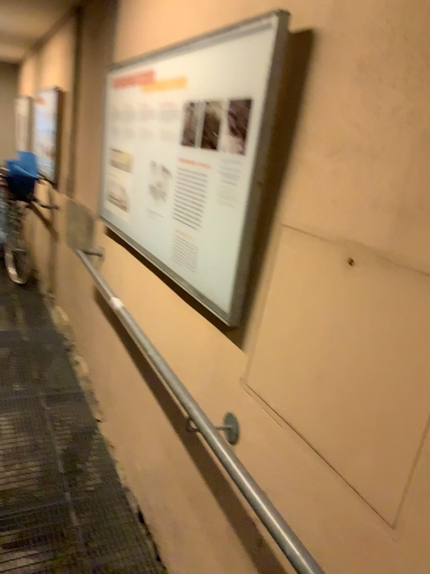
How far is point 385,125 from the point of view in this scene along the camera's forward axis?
3.32 feet

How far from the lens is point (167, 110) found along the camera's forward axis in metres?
2.07

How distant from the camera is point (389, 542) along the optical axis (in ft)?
3.05

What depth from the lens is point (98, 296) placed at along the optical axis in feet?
9.32

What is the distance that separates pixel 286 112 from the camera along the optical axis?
1.32 metres

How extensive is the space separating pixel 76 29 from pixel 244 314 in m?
3.53

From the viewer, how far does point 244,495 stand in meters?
1.28

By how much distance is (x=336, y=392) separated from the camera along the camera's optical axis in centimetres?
111

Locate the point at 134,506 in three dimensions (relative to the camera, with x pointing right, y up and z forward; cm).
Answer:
(-36, -102, 214)

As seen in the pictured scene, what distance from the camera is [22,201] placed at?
4.86m

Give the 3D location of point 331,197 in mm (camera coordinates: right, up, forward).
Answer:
(284, 202, 1149)

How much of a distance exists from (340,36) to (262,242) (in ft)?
1.96

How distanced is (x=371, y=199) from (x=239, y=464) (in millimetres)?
872

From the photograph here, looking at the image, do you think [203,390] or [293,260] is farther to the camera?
[203,390]

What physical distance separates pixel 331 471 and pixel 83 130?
3.53 metres

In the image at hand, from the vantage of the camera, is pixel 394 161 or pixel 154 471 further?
pixel 154 471

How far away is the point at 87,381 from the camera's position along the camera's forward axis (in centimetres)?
318

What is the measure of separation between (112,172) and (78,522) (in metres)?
1.68

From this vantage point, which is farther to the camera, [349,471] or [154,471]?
[154,471]

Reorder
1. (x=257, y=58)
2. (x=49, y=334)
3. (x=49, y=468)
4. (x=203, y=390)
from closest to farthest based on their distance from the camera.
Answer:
(x=257, y=58) → (x=203, y=390) → (x=49, y=468) → (x=49, y=334)

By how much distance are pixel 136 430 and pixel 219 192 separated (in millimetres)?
1247

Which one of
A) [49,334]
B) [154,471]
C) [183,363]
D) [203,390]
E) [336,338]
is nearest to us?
[336,338]

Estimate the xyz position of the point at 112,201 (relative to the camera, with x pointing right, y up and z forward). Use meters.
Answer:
(-0.54, 0.42, 2.50)
